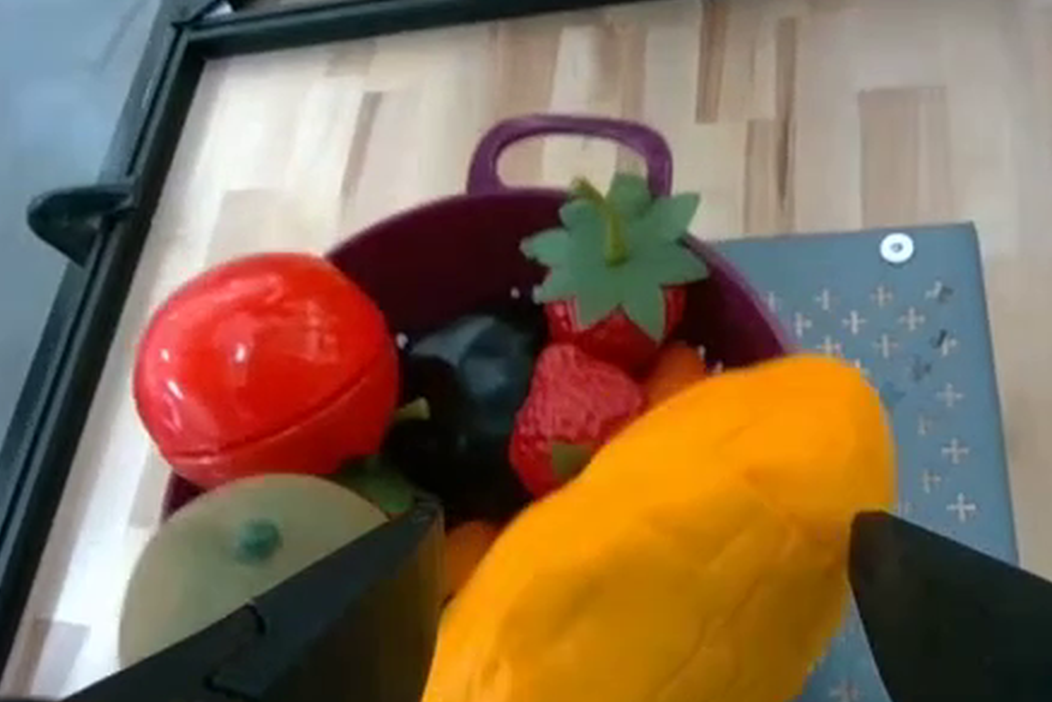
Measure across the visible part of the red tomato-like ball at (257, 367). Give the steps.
Actual span ~ 5.6 cm
Edge pixels: (134, 385), (395, 349)
Apparent span = sqrt((395 - 134)**2 + (385 - 349)**2) = 263 px
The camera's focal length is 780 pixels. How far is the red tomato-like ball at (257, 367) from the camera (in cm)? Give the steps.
Distance from the camera = focal length * actual span / apparent span = 780 * 5.6 / 263 = 16.6 cm
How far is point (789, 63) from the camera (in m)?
0.446
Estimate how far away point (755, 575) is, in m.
0.117
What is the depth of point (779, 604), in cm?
12.0
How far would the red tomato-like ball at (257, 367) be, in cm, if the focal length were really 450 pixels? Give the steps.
Distance from the camera = focal length * actual span / apparent span = 450 * 5.6 / 263 = 9.6 cm
